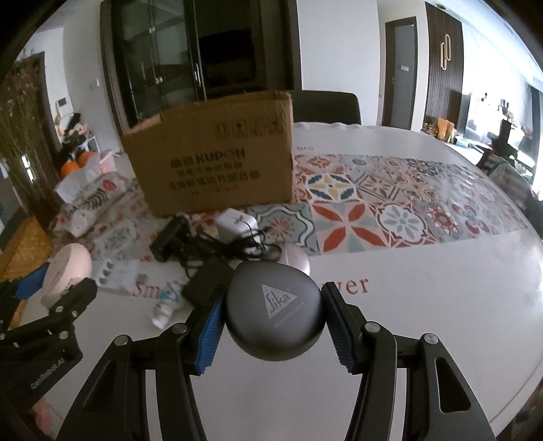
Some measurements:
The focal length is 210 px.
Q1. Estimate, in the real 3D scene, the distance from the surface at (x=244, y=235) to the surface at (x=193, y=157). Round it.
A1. Around 0.12 m

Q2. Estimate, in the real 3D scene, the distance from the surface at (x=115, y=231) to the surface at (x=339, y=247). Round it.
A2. Around 0.37 m

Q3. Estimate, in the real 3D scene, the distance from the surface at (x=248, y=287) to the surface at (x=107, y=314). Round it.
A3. Around 0.23 m

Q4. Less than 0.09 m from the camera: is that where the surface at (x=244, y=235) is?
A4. No

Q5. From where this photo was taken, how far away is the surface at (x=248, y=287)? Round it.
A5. Around 0.10 m

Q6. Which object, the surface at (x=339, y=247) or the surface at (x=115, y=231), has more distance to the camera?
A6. The surface at (x=115, y=231)

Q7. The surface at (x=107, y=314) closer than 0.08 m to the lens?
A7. No

